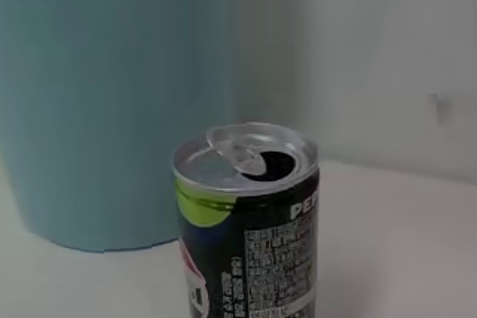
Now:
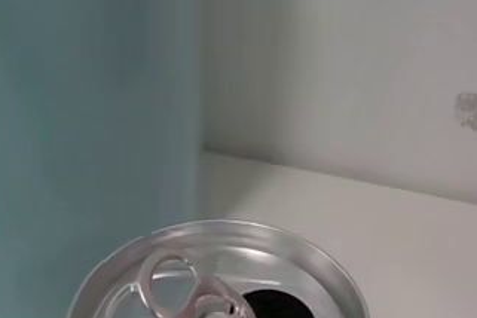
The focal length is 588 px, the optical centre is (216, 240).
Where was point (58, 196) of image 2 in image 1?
[140, 150]
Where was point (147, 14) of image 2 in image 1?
[200, 32]
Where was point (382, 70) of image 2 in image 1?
[373, 79]
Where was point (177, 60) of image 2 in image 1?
[219, 64]
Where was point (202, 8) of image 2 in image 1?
[242, 39]
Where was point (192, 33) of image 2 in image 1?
[231, 49]
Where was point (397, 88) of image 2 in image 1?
[384, 92]
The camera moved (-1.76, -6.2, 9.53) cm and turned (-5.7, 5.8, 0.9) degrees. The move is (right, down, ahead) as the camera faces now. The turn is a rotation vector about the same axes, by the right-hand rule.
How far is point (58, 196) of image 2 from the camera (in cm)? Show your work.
Same point in image 1: (140, 150)
Lens distortion: small
Without the rotation = (140, 150) rotated by (5.7, -5.8, -0.9) degrees = (74, 88)
Parallax in y = 88 − 196 = -108 px
Pixels from centre = 88 − 240 = -152 px
Depth = (focal length × move down − pixels from centre × move ahead) / parallax = (588 × (-6.2) − (-152) × 9.53) / (-108) = (-3645.6 − (-1448.56)) / (-108) = -2197.04 / (-108) = 20.3 cm
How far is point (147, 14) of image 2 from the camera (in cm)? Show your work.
Same point in image 1: (200, 32)
Lens distortion: small
Without the rotation = (200, 32) rotated by (5.7, -5.8, -0.9) degrees = (134, -38)
Parallax in y = -38 − 14 = -52 px
Pixels from centre = -38 − 240 = -278 px
Depth = (focal length × move down − pixels from centre × move ahead) / parallax = (588 × (-6.2) − (-278) × 9.53) / (-52) = (-3645.6 − (-2649.34)) / (-52) = -996.26 / (-52) = 19.2 cm
